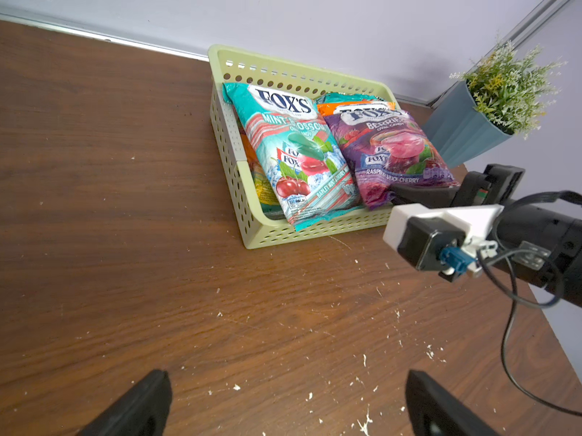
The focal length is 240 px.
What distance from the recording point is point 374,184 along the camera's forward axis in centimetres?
28.7

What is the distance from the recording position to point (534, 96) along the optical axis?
16.96 inches

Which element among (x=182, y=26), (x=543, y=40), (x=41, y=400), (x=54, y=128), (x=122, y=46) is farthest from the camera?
(x=543, y=40)

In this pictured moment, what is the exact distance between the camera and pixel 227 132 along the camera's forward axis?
9.92 inches

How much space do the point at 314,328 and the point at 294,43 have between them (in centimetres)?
45.2

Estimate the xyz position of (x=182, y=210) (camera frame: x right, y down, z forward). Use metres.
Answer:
(-0.126, -0.007, 0.280)

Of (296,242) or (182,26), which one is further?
(182,26)

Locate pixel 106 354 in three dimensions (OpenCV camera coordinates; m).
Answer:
(-0.157, 0.109, 0.198)

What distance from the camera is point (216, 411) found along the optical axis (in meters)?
0.213

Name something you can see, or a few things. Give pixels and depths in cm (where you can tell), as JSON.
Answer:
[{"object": "orange bag", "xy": [325, 108], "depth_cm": 33.8}, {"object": "basket", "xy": [249, 212]}, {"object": "purple candy bag", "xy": [388, 150], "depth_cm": 30.4}]

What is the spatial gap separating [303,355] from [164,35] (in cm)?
47.2

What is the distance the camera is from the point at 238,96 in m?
0.260

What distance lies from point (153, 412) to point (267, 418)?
0.198m

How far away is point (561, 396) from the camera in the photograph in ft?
1.426

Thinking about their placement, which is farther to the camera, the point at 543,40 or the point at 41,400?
the point at 543,40

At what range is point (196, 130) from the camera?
0.337 meters

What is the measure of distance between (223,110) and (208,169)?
0.269ft

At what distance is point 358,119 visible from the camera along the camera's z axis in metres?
0.324
